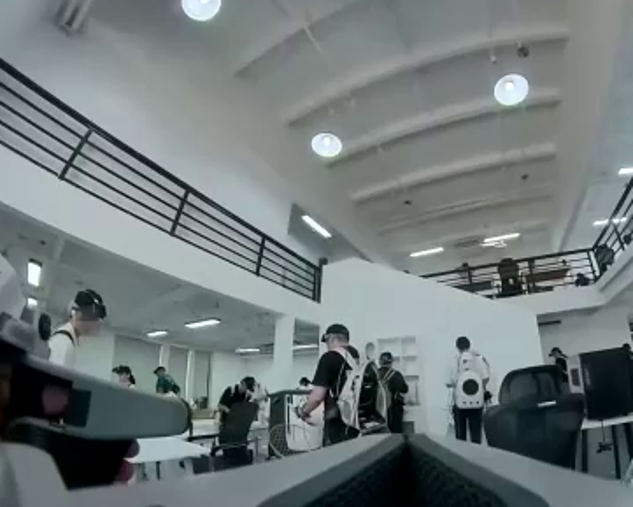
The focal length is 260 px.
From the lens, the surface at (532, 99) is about 3.78 m away.
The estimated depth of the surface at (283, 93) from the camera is 5.07 m.
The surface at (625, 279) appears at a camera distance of 2.25 m.
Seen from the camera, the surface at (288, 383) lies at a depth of 4.11 m.
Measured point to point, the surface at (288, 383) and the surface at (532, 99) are 6.97 m apart.
